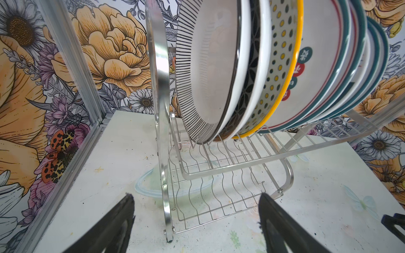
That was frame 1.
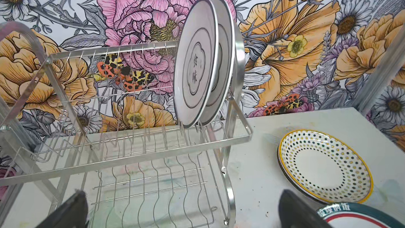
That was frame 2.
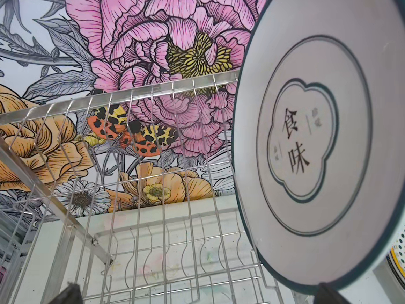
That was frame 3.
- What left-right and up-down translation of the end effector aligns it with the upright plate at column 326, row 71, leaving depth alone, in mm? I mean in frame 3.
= 69 right, then 73 up
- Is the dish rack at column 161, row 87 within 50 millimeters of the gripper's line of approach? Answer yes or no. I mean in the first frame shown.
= no
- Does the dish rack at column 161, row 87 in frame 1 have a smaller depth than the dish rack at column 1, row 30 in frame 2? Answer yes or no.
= yes
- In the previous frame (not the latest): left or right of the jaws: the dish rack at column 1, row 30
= left
